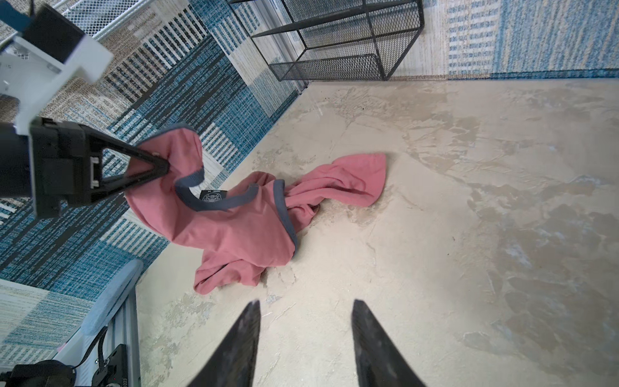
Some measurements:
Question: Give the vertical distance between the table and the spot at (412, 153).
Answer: Its height is 0.0 inches.

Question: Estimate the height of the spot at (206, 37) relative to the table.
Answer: Its height is 9.4 inches.

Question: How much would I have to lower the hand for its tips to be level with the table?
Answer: I'd estimate 7.3 inches.

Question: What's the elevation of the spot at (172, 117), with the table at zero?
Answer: Its height is 6.8 inches.

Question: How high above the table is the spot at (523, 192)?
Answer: It's 0.0 inches up.

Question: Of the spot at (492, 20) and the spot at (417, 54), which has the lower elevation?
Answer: The spot at (417, 54) is lower.

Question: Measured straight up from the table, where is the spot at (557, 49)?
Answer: It's 0.7 inches up.

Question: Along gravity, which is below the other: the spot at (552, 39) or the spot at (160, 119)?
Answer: The spot at (552, 39) is lower.

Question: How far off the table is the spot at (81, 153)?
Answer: It's 10.4 inches up.

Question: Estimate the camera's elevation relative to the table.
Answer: The camera is at 10.9 inches.

